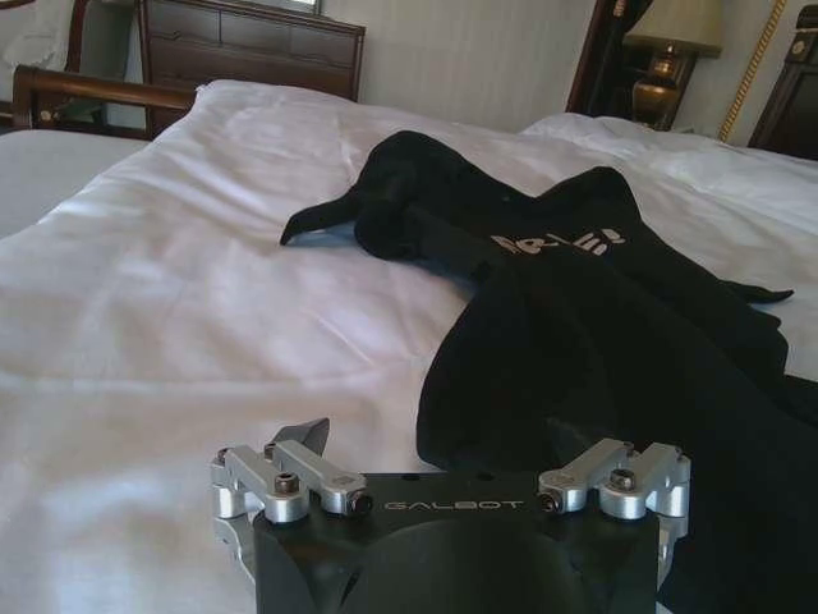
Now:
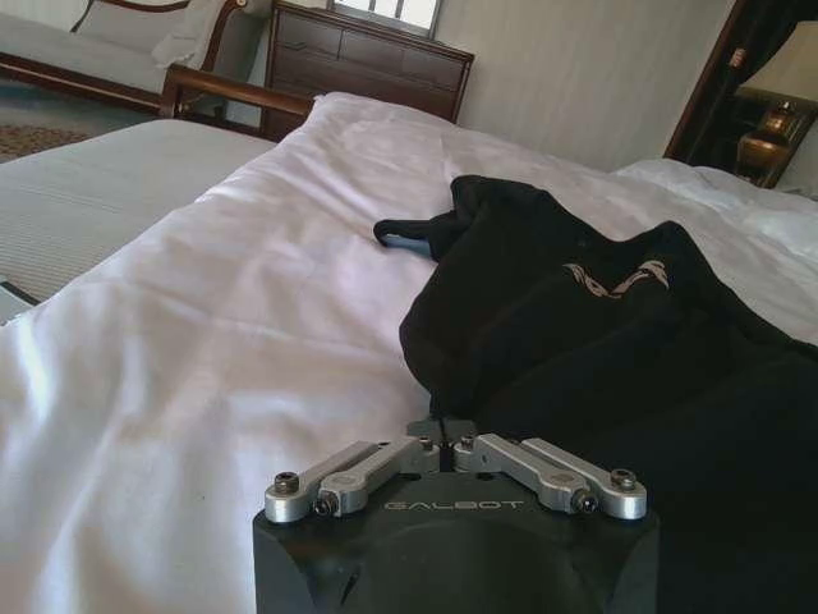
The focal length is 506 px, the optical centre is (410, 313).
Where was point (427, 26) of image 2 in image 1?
[312, 2]
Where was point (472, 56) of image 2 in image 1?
[362, 29]
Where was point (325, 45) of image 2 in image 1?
[203, 31]
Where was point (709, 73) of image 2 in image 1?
[596, 25]
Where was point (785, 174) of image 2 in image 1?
[678, 115]
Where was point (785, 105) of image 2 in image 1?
[669, 49]
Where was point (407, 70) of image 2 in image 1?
[297, 51]
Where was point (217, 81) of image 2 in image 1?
[80, 81]
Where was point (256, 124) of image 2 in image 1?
[142, 126]
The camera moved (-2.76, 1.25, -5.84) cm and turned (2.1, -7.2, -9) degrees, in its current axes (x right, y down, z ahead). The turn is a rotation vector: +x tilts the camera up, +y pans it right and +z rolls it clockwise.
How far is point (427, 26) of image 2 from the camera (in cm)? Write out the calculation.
Same point in image 1: (312, 2)
Lens distortion: small
Corrected for the turn = (312, 2) rotated by (-2.1, 7.2, 9) degrees = (424, 24)
Disparity in x = 424 − 427 = -3 px, too small to triangulate
Depth ≈ 315.4 cm
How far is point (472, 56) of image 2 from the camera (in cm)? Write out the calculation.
Same point in image 1: (362, 29)
Lens distortion: small
Corrected for the turn = (362, 29) rotated by (-2.1, 7.2, 9) degrees = (469, 53)
Disparity in x = 469 − 472 = -3 px, too small to triangulate
Depth ≈ 284.2 cm
